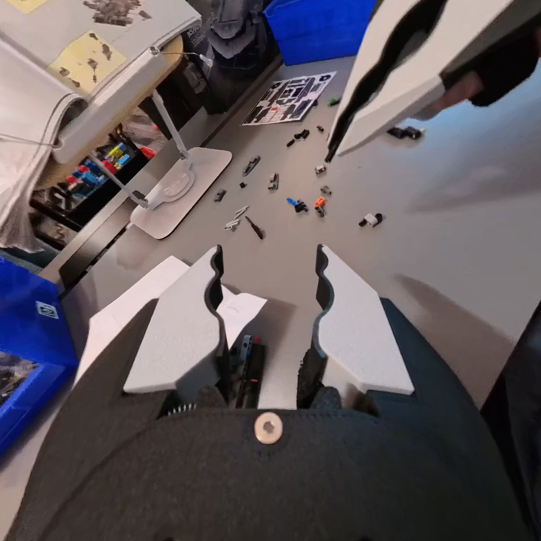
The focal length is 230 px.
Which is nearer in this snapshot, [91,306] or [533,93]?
[533,93]

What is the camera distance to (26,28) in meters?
0.289

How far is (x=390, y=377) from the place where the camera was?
63 millimetres

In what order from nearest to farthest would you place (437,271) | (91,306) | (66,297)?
(437,271)
(91,306)
(66,297)

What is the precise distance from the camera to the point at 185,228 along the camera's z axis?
40.2cm

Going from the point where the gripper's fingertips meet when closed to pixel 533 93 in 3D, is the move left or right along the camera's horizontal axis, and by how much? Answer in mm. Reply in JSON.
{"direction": "right", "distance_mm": 299}

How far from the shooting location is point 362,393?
6.1cm

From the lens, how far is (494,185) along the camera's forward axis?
0.228 meters

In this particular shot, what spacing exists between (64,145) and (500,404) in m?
0.509

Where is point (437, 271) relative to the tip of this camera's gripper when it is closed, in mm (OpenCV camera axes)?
(156, 16, 61)

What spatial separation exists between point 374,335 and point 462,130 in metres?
0.337

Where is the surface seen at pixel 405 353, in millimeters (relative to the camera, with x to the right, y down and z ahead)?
(41, 25, 69)

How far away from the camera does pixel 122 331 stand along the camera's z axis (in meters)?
0.077

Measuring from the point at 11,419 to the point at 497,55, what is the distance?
0.567 m

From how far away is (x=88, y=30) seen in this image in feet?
1.013

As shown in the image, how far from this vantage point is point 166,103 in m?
0.608

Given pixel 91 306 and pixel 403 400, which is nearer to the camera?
pixel 403 400

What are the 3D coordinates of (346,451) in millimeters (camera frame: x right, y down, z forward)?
(15, 36, 46)

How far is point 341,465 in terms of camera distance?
1.72 inches

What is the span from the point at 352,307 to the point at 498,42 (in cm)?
13.1

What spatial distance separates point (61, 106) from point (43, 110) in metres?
0.021

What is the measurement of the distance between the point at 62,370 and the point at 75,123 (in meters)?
0.327

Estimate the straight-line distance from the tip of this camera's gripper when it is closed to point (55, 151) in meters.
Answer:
0.329

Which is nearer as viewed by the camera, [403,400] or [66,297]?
[403,400]

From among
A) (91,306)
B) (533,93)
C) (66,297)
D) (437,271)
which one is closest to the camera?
(437,271)

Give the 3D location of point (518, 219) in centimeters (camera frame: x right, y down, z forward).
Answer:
(22.5, -4.6, 20.6)

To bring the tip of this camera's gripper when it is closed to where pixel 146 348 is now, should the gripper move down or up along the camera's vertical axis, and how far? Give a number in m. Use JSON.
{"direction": "down", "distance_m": 0.040}
